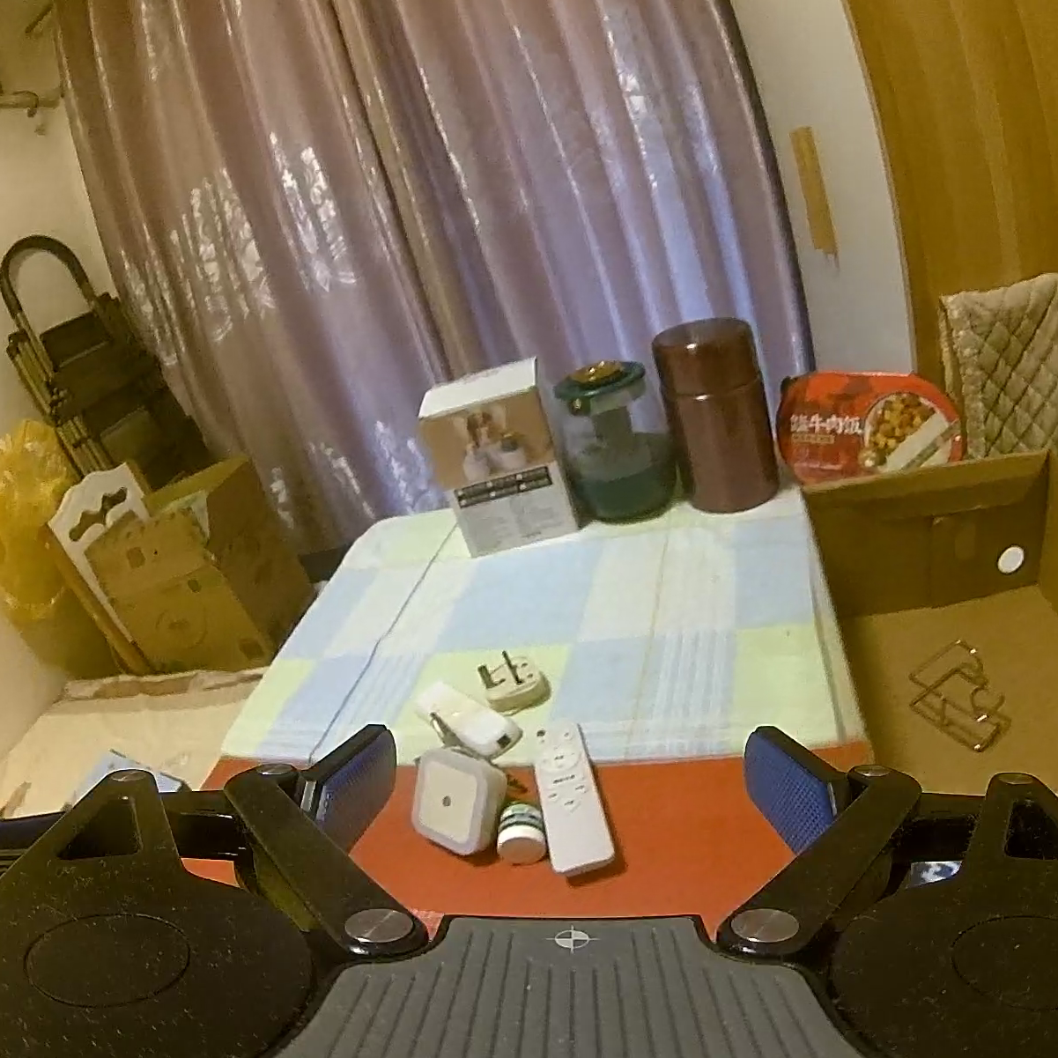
Which side of the brown canister would you tap to send it away from the middle of the picture, right or left?
Answer:
Left.
First claim: the brown canister is closer to the camera than the white remote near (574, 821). Second claim: the white remote is closer to the camera than the brown canister. Which should be rejected, the second claim or the first claim?
Answer:
The first claim.
Suppose someone stood far beyond both objects, looking straight back toward the camera. Which would be farther from them, the brown canister or the white remote?
Answer:
The white remote.
If this picture were projected onto a screen, which side would the brown canister be on for the audience in front: right or left?
Answer:
Right.
